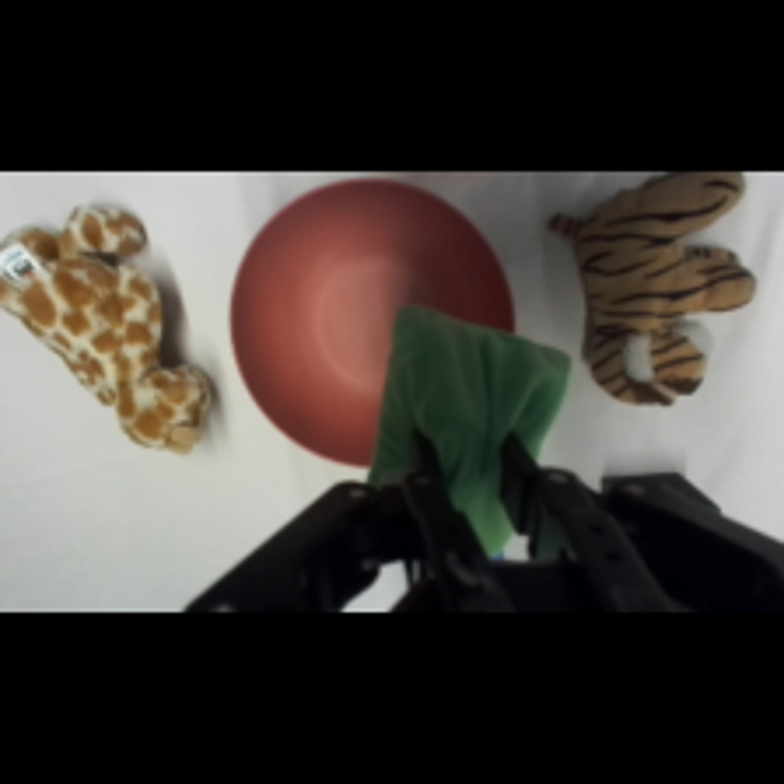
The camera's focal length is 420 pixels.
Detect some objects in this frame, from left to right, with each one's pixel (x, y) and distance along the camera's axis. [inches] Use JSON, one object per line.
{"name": "giraffe plush toy", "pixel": [71, 292], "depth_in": 11.1}
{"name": "red bowl", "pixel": [320, 292], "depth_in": 12.2}
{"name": "tiger plush toy", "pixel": [642, 285], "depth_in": 9.4}

